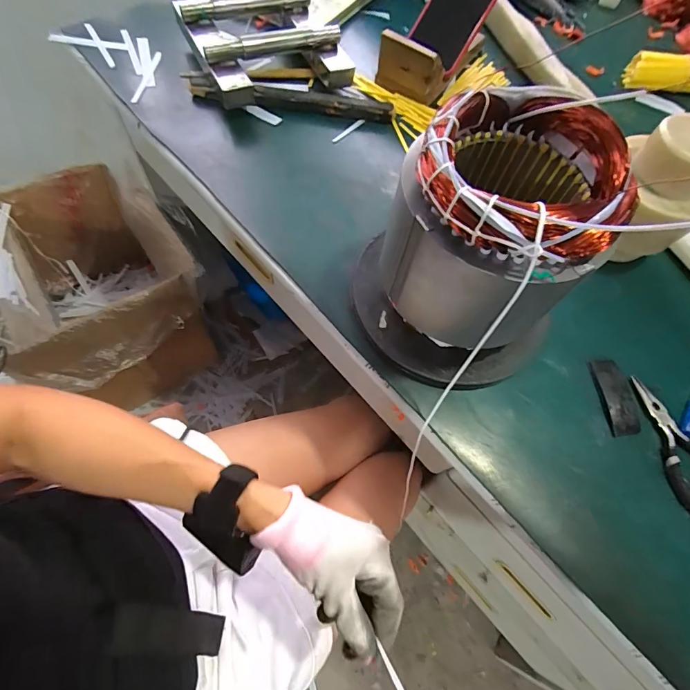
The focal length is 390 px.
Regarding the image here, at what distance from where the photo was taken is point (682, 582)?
0.305 meters

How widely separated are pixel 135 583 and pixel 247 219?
1.174 ft

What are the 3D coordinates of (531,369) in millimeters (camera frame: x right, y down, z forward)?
(176, 23, 370)

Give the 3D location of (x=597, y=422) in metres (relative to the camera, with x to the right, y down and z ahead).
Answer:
(0.228, 0.070, 0.355)

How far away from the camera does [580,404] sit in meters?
0.361

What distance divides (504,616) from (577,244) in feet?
2.056

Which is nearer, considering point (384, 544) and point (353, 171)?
point (384, 544)

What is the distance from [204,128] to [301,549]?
0.488 meters

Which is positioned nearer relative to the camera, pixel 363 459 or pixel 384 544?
pixel 384 544

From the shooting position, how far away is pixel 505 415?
0.356 m

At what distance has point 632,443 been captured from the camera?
34.7 cm

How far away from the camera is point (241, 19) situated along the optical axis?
1.754ft

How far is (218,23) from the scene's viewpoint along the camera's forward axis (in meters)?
0.513

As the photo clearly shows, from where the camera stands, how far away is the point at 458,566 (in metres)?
0.650

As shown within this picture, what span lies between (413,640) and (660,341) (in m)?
0.840

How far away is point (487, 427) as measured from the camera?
0.352 metres

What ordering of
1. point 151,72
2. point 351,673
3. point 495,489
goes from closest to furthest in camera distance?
point 495,489
point 151,72
point 351,673

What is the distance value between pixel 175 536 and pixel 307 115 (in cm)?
52.0

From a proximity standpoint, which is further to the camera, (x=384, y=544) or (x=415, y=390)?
(x=415, y=390)

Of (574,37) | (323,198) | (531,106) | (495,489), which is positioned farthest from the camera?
(574,37)

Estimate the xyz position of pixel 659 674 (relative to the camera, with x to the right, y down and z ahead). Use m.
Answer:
(0.225, 0.236, 0.281)

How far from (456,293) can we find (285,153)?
31.5 centimetres

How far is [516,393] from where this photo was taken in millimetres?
362
